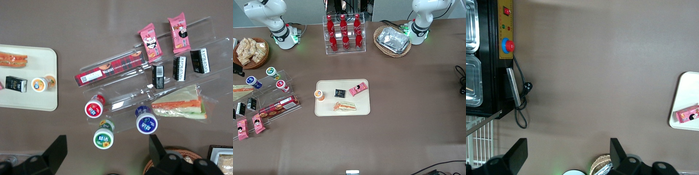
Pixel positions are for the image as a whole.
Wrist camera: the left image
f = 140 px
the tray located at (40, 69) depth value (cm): 58
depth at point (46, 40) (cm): 56
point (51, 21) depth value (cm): 54
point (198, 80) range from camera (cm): 56
